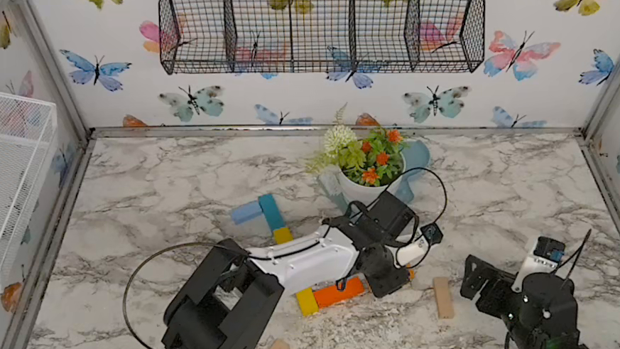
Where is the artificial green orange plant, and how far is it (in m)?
(376, 158), 0.984 m
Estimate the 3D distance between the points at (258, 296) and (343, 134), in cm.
49.0
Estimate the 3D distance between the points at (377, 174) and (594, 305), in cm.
45.8
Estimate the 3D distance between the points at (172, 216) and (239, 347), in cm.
57.7
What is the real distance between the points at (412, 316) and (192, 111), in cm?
67.8
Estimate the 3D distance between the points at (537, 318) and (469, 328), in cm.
26.1
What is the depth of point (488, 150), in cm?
121.1
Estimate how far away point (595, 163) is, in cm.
124.2
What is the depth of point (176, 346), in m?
0.600
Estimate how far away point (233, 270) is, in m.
0.609
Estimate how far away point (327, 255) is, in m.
0.676
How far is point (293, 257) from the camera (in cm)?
63.0
